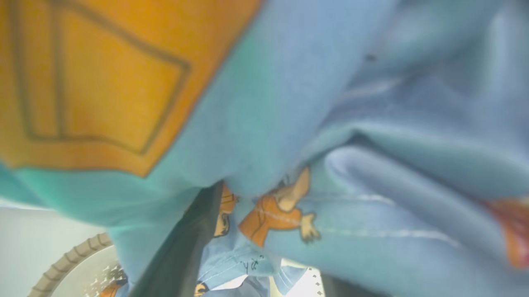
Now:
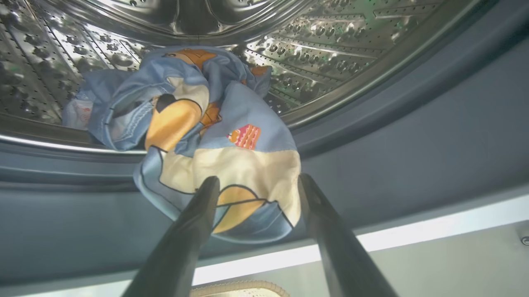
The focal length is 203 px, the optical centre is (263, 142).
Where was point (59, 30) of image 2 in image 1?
out of view
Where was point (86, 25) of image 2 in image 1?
out of view
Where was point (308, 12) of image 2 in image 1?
out of view
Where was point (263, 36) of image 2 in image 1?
out of view
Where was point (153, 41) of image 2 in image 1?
out of view
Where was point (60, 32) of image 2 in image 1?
out of view
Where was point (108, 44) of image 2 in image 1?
out of view
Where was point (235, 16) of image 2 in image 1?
out of view
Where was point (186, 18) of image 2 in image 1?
out of view
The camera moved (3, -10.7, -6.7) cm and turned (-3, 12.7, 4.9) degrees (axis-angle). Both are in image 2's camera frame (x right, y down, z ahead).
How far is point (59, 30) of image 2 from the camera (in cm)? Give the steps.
In image 1: out of view, so can't triangulate
Estimated depth ≈ 23.5 cm
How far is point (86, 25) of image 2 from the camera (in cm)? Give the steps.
In image 1: out of view, so can't triangulate
Estimated depth ≈ 26.0 cm
